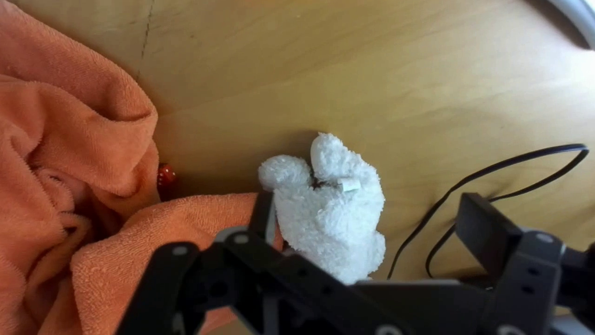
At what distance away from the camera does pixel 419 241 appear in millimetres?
353

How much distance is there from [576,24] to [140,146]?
34.5 cm

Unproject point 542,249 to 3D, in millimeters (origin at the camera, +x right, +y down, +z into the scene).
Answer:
(77, 26, 109)

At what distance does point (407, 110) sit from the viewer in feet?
0.965

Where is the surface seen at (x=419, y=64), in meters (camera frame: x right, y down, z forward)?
(0.097, -0.085, 0.277)

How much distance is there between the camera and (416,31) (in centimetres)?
26.7

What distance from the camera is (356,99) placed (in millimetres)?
292

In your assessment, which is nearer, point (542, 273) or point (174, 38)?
point (542, 273)

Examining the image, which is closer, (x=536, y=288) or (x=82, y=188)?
(x=536, y=288)

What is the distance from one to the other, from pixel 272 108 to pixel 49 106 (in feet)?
0.563

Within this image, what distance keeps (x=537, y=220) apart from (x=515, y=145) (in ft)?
0.293

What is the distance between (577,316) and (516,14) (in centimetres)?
23.2

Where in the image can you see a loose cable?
(432, 211)

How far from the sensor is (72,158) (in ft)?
0.877

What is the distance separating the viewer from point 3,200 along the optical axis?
0.244 metres

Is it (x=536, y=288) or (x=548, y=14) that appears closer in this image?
(x=536, y=288)

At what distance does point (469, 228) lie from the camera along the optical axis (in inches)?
5.85

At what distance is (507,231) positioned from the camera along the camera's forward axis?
0.409 feet
